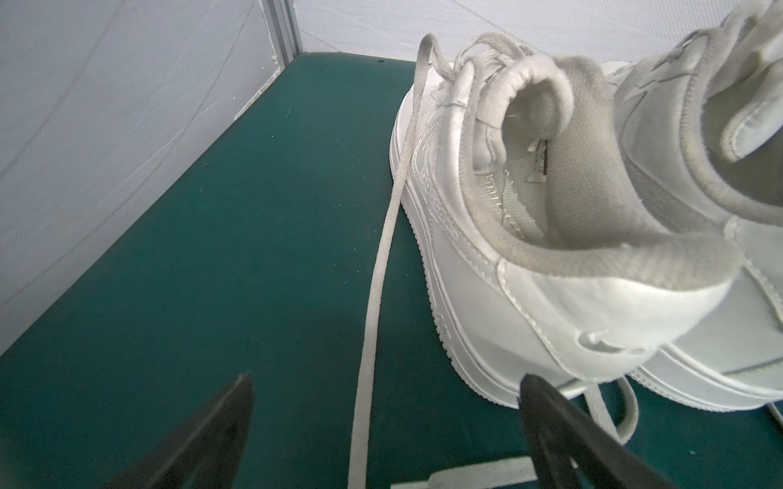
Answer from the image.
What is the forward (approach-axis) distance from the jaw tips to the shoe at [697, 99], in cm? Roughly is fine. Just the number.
7
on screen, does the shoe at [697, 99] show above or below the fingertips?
above
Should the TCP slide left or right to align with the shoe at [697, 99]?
right
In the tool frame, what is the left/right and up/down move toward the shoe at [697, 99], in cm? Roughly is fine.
right by 13, up by 8
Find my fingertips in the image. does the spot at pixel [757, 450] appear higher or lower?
lower
